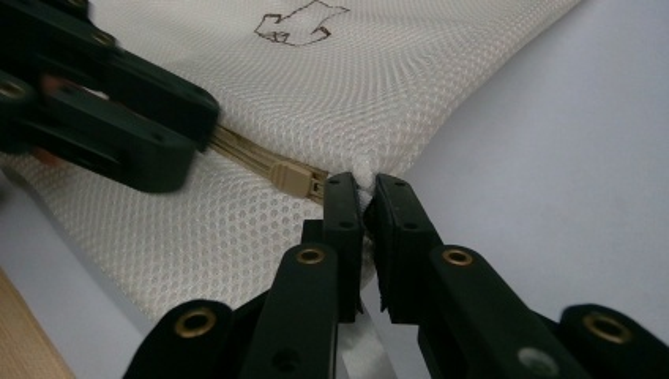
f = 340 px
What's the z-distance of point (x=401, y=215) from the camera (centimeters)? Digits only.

8

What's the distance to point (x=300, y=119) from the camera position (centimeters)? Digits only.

12

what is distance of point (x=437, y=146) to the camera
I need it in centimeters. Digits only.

17

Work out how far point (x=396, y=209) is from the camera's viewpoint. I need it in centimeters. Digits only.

8

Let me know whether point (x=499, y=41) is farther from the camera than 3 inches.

Yep.

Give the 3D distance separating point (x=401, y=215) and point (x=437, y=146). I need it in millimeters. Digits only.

108

